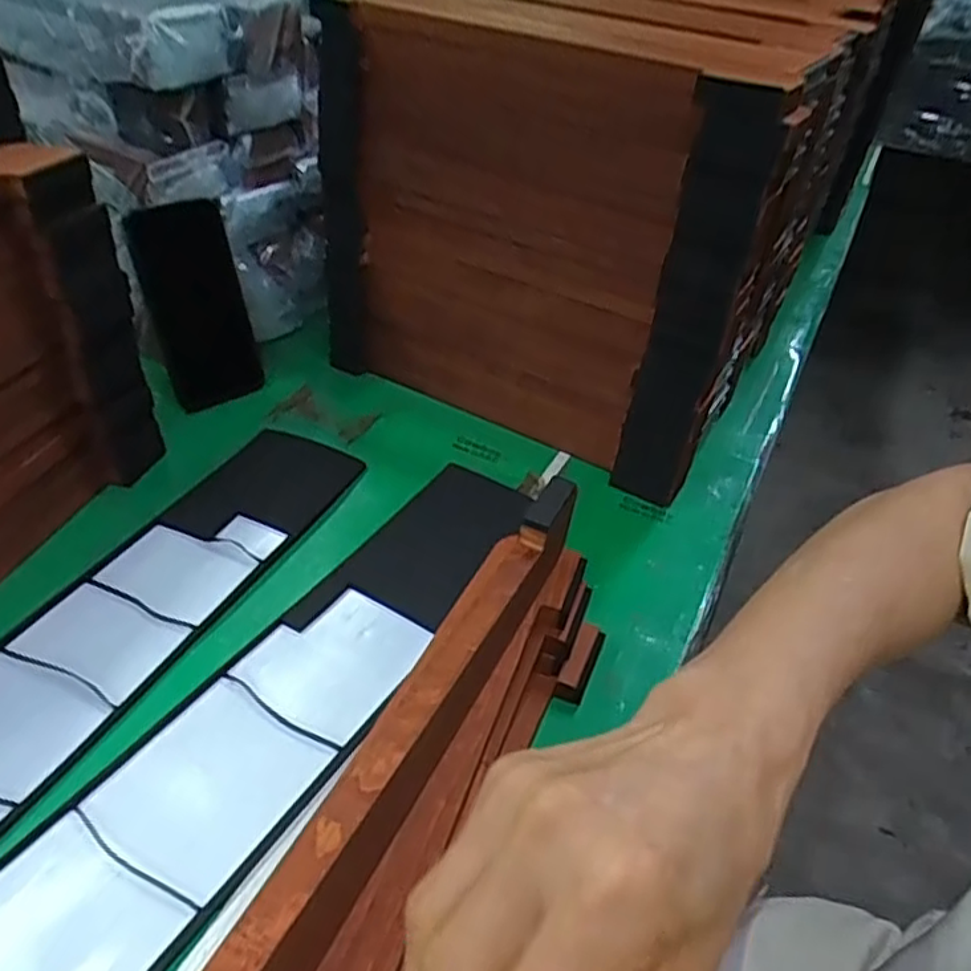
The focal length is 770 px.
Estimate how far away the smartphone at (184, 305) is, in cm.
65.1
